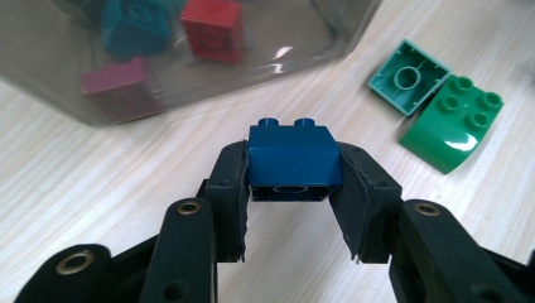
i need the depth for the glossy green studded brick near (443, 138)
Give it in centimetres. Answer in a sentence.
The glossy green studded brick near (443, 138) has a depth from the camera of 14.7 cm.
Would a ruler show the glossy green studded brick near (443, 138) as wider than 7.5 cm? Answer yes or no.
no
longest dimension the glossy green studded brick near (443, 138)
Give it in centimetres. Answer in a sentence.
The longest visible dimension of the glossy green studded brick near (443, 138) is 5.2 cm.
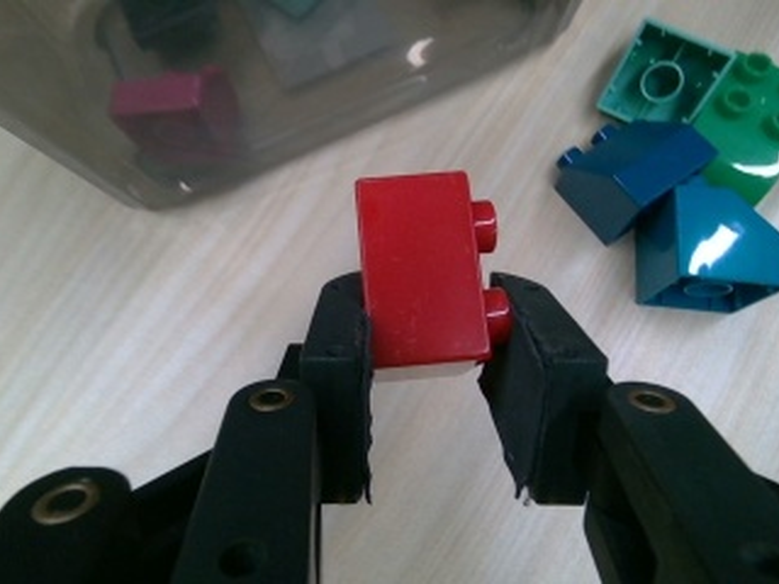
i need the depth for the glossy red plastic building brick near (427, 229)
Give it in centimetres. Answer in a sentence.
The glossy red plastic building brick near (427, 229) has a depth from the camera of 9.3 cm.
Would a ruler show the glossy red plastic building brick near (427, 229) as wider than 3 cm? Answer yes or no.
no
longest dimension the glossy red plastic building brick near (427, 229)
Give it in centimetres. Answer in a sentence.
The longest visible dimension of the glossy red plastic building brick near (427, 229) is 3.3 cm.
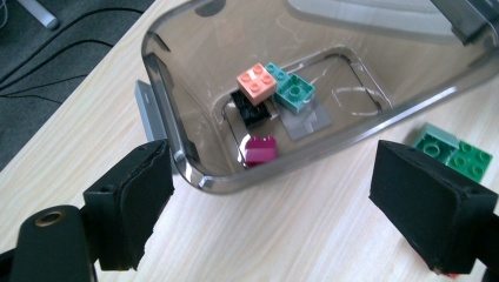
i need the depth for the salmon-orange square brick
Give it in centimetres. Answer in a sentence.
The salmon-orange square brick has a depth from the camera of 26.9 cm.
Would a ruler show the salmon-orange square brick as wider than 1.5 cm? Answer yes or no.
yes
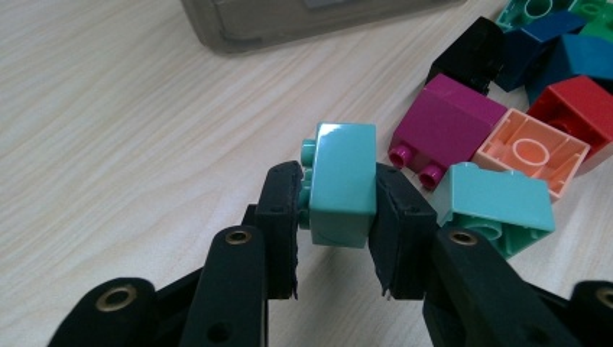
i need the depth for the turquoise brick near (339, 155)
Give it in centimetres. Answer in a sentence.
The turquoise brick near (339, 155) has a depth from the camera of 10.3 cm.
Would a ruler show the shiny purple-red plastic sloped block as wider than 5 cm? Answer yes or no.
no
